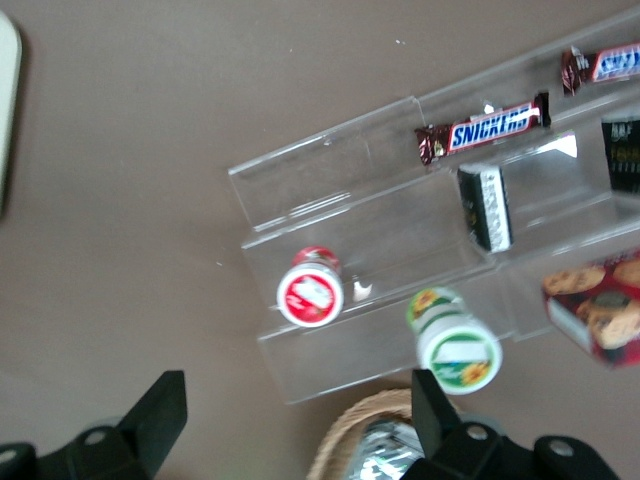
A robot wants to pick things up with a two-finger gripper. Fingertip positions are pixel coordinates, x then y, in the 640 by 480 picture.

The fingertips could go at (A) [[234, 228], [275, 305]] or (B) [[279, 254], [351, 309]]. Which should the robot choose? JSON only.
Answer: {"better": "B", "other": "slips"}

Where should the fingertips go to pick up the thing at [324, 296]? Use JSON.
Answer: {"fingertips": [[272, 277], [353, 294]]}

